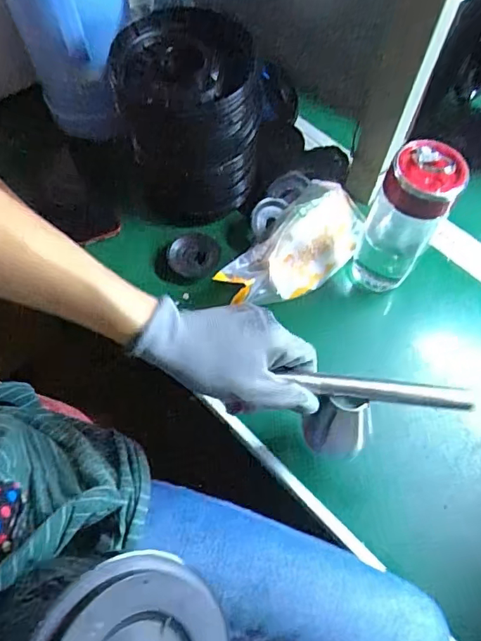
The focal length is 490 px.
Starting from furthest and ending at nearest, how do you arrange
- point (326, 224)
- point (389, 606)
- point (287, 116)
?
1. point (287, 116)
2. point (326, 224)
3. point (389, 606)

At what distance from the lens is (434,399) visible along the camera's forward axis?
0.410m

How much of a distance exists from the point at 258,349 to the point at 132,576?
17.4 centimetres

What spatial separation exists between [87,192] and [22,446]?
38.8 centimetres

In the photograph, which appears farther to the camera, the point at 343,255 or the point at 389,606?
the point at 343,255

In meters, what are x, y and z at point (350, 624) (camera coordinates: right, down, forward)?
(0.081, 0.224, 0.364)

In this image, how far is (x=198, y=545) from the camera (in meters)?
0.395

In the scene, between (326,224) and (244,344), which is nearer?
(244,344)

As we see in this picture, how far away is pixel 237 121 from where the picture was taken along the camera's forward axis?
502mm

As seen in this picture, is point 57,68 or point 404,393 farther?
point 57,68

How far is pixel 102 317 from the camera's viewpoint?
35.4cm

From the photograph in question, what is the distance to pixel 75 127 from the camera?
0.651m

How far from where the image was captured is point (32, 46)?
2.020ft

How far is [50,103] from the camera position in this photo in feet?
2.108

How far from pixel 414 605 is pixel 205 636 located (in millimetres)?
179

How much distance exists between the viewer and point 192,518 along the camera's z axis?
0.416m

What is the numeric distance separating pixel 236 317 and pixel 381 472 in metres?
0.229

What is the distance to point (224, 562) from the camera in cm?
38.9

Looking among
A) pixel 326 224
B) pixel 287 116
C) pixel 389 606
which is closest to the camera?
pixel 389 606

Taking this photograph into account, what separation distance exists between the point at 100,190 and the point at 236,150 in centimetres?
23.3

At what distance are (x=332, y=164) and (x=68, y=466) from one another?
19.58 inches

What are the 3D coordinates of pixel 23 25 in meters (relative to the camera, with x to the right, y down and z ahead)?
(-0.261, -0.354, 0.593)

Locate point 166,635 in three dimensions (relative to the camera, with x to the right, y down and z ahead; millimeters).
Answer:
(-42, 180, 282)
